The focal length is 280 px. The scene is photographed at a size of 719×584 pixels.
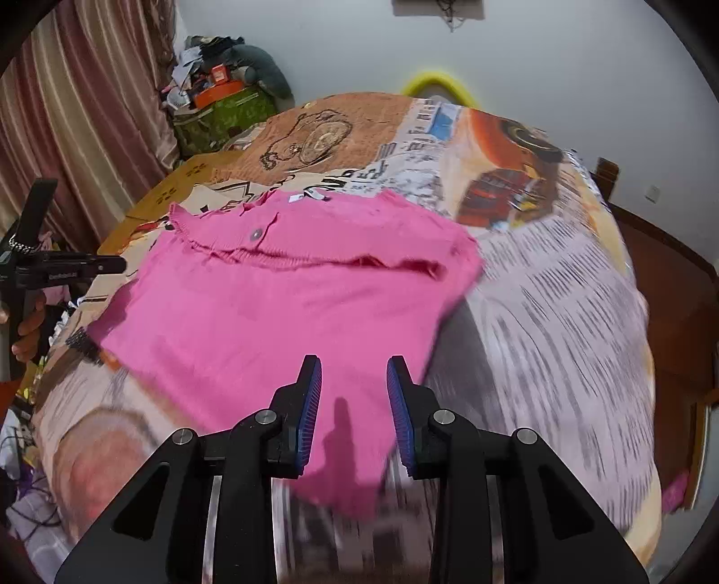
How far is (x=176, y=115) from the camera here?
3.921ft

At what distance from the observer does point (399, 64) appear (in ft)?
3.20

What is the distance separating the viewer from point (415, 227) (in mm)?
229

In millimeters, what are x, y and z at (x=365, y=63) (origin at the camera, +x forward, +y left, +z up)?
(1032, -71, 1188)

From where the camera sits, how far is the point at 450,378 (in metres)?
0.16

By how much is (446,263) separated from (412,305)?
0.04m

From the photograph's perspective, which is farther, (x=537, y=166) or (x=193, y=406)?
(x=537, y=166)

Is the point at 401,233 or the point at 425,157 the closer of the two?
the point at 401,233

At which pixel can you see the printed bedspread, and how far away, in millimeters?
(561, 287), 172 millimeters

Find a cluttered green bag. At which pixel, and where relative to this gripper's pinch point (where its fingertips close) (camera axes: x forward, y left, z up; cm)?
(224, 112), offset (101.3, 68.3, 104.2)

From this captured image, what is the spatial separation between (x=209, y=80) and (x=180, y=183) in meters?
1.04

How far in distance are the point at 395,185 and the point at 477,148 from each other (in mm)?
262

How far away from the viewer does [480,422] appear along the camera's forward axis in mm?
142

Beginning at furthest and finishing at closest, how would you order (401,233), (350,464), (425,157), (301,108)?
1. (301,108)
2. (425,157)
3. (401,233)
4. (350,464)

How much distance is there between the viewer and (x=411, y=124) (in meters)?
0.49

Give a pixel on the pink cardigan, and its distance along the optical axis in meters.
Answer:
(278, 314), 0.178 meters

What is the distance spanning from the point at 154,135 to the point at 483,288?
2025 mm

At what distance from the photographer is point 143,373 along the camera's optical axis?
0.16 metres

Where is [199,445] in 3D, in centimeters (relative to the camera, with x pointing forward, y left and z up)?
(6.4, 4.4, -4.3)

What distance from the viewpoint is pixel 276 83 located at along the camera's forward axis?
121.7cm
